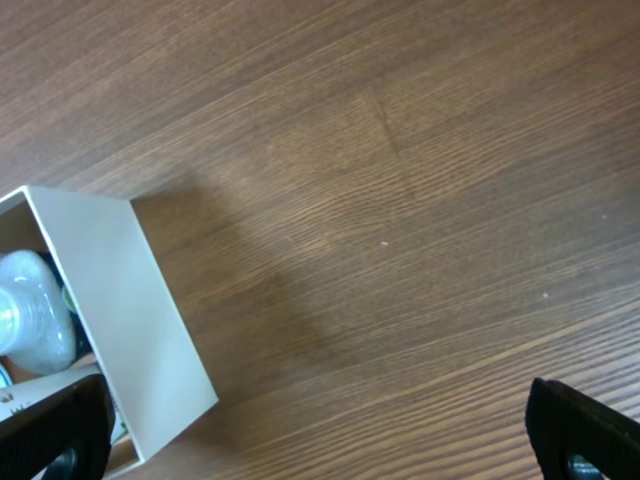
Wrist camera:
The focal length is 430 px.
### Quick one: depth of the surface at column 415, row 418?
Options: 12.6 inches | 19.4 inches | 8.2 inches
12.6 inches

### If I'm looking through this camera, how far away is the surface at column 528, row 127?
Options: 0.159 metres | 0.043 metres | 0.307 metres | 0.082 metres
0.307 metres

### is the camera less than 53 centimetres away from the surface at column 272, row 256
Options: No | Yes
Yes

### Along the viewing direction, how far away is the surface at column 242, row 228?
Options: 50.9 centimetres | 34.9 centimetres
34.9 centimetres

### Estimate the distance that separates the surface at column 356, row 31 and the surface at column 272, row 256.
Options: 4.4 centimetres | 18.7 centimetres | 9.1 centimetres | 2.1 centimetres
18.7 centimetres

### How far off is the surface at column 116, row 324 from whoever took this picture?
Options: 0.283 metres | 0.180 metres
0.283 metres

